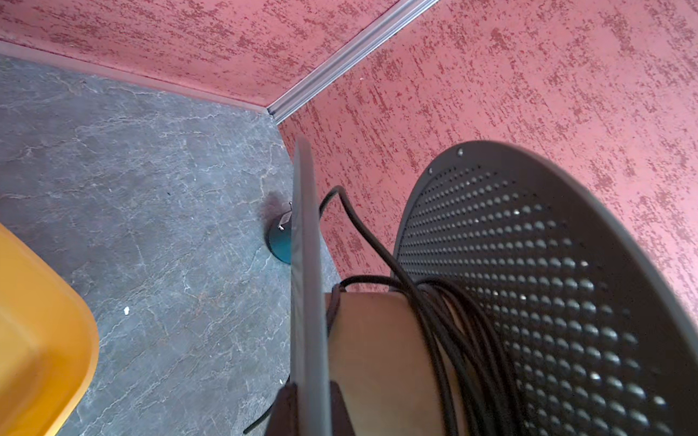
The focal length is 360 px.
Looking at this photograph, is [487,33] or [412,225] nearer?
[412,225]

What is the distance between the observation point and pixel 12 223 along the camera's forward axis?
0.957 feet

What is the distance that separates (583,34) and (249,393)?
28.07 inches

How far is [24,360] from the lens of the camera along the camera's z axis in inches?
10.35

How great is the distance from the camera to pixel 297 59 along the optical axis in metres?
0.694

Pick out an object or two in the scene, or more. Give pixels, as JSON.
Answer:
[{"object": "black cord", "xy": [460, 324]}]

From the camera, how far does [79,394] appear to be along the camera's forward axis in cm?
24.0

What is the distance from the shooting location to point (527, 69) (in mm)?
656

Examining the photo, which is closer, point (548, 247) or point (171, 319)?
point (548, 247)

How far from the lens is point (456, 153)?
0.484 ft

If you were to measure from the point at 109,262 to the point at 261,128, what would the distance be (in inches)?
16.65

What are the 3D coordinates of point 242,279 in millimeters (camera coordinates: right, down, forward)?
(-155, 81, 515)

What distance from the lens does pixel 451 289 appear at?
148mm

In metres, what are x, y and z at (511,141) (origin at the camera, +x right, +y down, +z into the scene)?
(0.282, -0.129, 0.676)

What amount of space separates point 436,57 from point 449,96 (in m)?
0.076

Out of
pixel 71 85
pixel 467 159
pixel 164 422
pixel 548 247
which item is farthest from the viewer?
pixel 71 85

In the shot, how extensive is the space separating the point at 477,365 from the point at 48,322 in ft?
1.028

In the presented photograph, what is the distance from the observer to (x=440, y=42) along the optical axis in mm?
700
